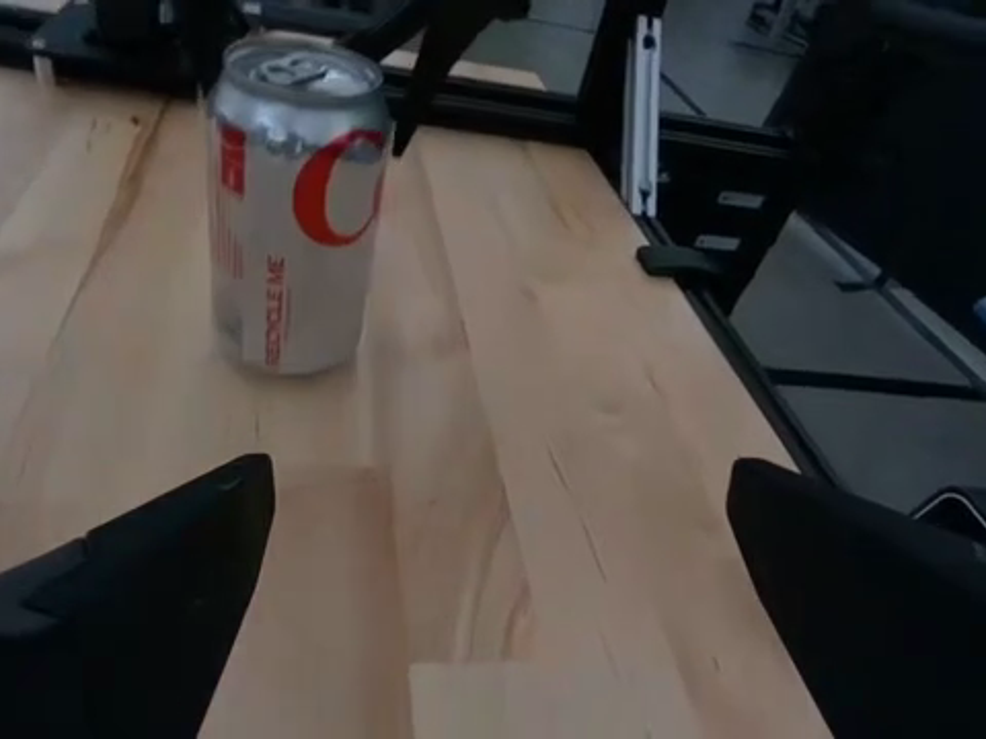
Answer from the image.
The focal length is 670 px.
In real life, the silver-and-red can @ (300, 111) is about 0.129 m long.
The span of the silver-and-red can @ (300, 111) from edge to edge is 0.062 m.
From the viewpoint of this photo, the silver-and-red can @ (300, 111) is 0.220 m away.
